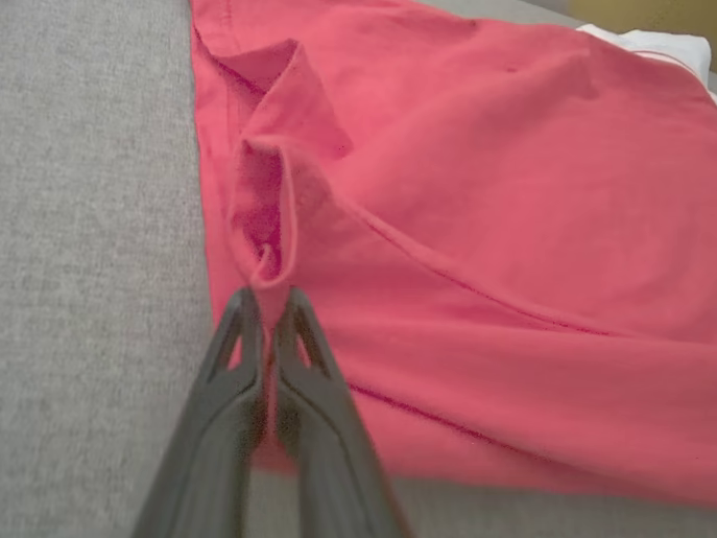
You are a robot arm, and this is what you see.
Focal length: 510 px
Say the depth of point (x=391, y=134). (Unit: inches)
7.8
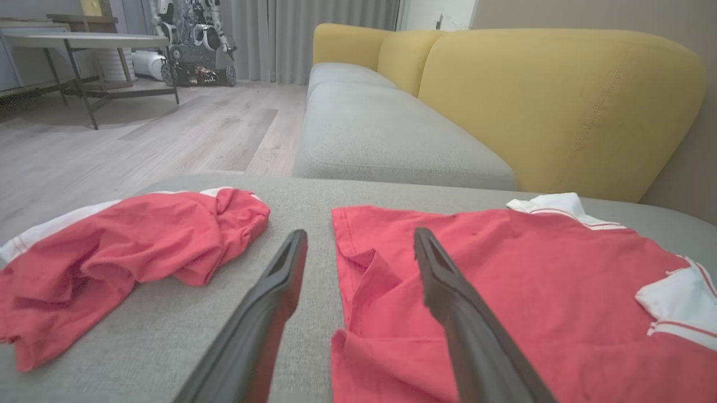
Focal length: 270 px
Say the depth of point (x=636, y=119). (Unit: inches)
21.7
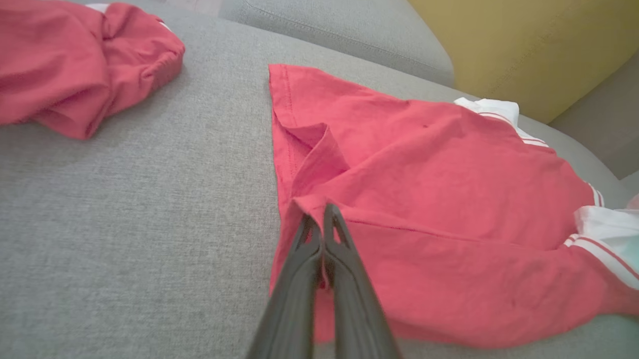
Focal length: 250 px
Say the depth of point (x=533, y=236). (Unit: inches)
8.9
